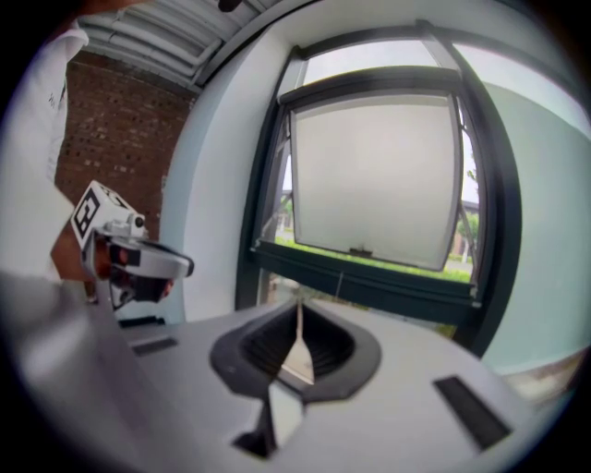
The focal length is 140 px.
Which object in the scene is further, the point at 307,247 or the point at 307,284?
the point at 307,247

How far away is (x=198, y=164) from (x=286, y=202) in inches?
18.78

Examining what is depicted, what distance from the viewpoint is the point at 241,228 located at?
61.6 centimetres

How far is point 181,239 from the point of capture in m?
0.414

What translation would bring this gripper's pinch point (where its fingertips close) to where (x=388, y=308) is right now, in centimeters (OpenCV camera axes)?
(26.6, 16.6, 22.3)

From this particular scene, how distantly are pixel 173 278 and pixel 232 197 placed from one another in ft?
1.637

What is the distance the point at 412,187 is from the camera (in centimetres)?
48.3

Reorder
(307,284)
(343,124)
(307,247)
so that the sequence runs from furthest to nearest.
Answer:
(307,247)
(343,124)
(307,284)

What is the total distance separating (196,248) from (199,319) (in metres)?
0.322

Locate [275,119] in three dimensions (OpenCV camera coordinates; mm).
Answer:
(-117, -579, 595)

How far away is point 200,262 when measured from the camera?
46.7 cm

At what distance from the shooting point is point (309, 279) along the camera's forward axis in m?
0.463

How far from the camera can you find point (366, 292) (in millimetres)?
364

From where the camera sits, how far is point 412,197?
492 mm

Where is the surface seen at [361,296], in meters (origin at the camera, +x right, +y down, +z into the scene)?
(0.188, 0.190, 0.371)

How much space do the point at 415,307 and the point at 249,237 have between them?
0.663m

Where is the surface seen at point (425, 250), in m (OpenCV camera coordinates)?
(0.581, 0.085, 0.502)

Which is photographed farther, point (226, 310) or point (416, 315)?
point (226, 310)

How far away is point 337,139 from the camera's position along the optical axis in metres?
0.597

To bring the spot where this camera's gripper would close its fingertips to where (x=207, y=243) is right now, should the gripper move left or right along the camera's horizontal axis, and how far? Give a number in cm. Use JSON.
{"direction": "left", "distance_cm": 34.7}

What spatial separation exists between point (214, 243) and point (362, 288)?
0.558 meters

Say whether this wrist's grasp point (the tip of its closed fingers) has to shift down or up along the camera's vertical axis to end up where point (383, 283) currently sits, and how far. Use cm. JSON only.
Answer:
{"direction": "down", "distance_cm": 8.9}

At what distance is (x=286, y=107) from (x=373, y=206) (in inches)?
26.48

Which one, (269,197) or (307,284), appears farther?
(269,197)

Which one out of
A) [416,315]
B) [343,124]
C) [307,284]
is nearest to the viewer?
[416,315]

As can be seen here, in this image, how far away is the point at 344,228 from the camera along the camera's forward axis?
0.709m

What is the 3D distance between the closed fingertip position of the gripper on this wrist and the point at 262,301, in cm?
75.8
